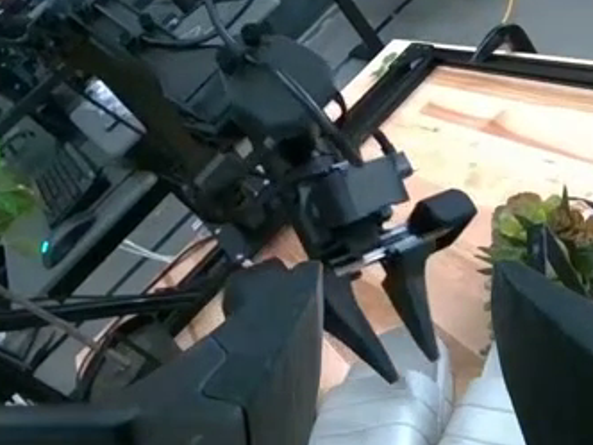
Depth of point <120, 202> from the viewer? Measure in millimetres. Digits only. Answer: 1197
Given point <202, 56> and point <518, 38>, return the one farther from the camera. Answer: point <518, 38>
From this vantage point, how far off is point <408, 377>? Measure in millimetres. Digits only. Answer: 423
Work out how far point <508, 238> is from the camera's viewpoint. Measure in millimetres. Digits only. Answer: 463
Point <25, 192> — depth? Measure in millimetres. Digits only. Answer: 605
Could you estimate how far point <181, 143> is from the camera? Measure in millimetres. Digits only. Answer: 733
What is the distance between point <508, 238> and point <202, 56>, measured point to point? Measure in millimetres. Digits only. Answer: 293
